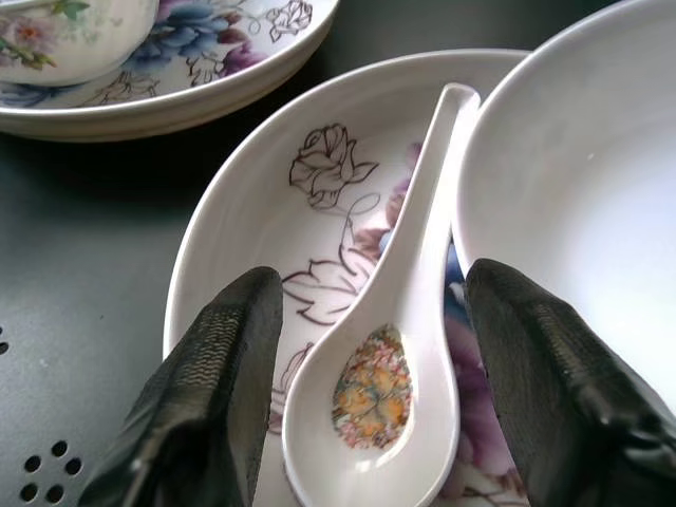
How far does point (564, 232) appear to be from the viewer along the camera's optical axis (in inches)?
5.61

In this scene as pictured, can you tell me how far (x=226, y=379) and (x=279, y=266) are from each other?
83 millimetres

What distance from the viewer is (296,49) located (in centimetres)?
17.7

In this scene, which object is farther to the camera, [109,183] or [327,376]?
[109,183]

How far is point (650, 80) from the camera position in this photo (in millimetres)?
136

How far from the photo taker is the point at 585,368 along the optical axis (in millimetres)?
60

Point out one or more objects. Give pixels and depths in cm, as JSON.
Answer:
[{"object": "flowered plate", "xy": [264, 222], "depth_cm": 14.4}]

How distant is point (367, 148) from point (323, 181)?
24 millimetres

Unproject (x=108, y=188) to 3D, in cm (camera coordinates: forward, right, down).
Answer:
(17.8, -9.6, -2.5)

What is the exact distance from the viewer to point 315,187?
0.518 feet

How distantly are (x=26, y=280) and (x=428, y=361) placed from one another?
0.478 feet

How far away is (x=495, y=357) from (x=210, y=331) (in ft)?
0.186

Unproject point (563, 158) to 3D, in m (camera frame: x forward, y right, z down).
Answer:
(0.145, 0.078, -0.031)

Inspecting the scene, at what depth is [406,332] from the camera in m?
0.140

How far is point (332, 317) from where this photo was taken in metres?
0.142

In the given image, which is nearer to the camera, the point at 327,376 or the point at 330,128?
the point at 327,376

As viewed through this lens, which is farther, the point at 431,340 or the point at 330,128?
the point at 330,128

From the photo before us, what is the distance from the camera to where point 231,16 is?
0.241 meters
